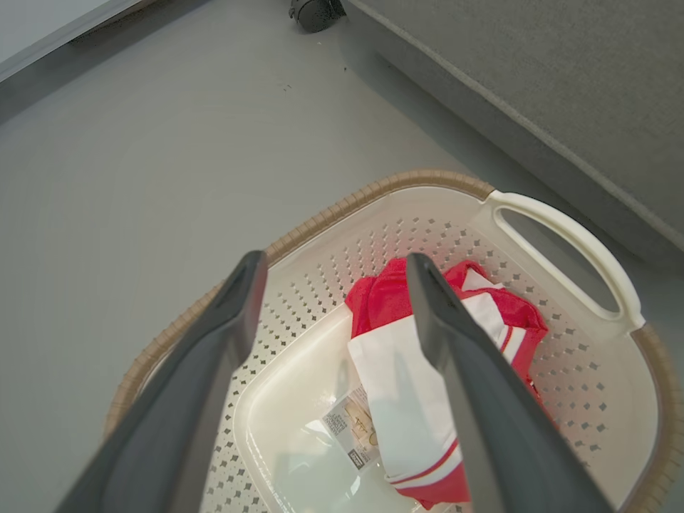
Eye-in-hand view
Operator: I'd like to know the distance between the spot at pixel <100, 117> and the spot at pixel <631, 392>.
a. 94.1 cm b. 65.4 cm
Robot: b.
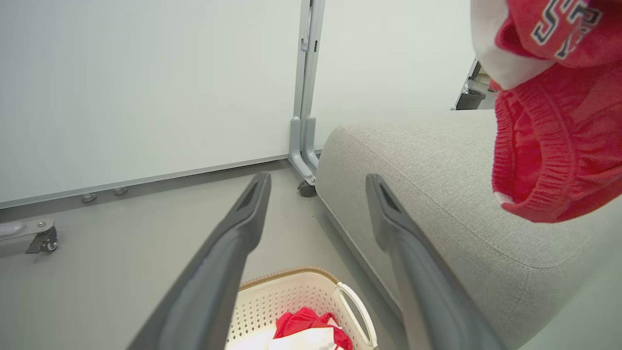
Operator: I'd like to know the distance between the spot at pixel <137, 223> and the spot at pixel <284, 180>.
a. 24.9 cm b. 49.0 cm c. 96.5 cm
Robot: b.
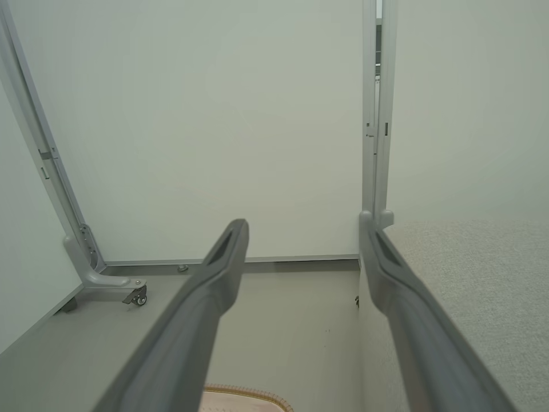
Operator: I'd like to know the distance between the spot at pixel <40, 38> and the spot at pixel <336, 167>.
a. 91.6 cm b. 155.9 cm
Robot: a.
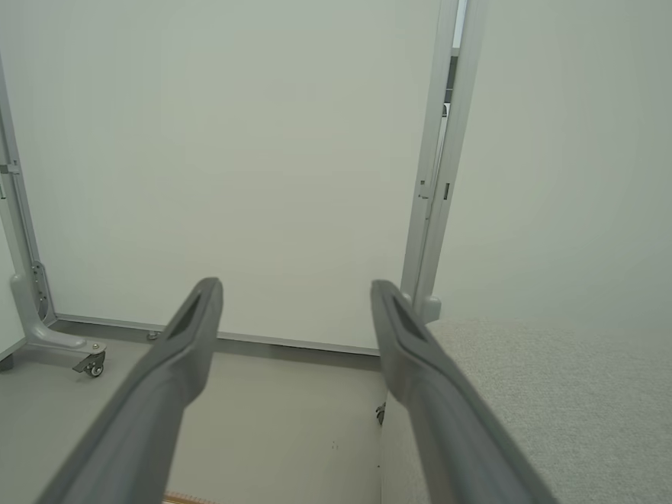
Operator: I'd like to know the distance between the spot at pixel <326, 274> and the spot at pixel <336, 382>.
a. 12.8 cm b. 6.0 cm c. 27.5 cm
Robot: c.
